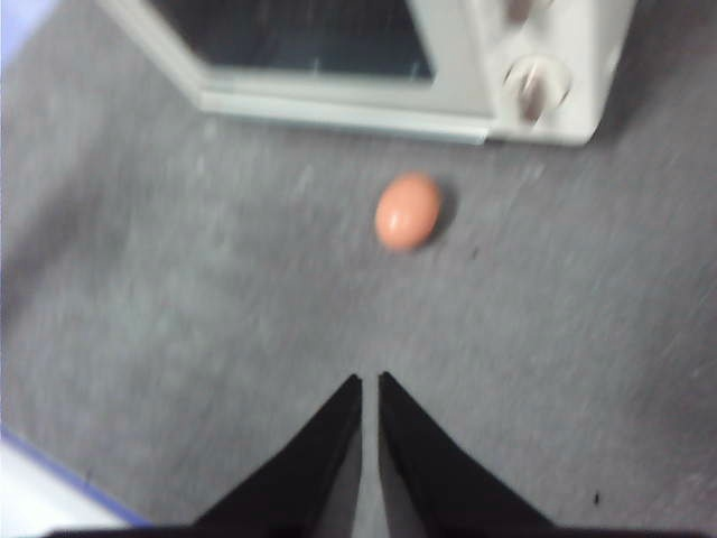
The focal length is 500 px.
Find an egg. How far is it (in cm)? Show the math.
Location: (409, 204)
Edge pixels: (394, 250), (420, 173)
Span in pixels = sqrt((420 - 394)**2 + (250 - 173)**2) = 81 px
Physical span ~ 6.0 cm
Distance from the camera = focal length * physical span / span in pixels = 500 * 6.0 / 81 = 37.0 cm
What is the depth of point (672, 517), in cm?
25.5
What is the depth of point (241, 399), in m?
0.366
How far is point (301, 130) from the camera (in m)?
0.468
